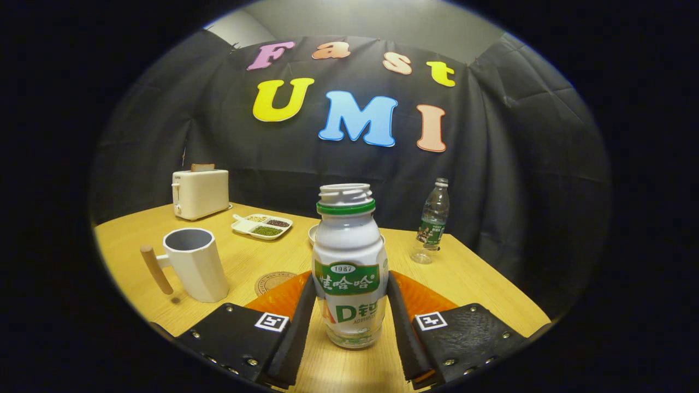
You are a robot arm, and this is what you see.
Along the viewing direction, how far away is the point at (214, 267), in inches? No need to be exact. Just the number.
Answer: 6
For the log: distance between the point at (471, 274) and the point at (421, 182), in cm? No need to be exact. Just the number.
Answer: 58
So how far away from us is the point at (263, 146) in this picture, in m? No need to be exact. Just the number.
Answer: 0.77
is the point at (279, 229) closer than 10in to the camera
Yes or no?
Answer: No.
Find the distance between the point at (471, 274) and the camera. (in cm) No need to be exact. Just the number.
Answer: 32
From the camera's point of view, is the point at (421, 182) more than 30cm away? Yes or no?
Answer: Yes.
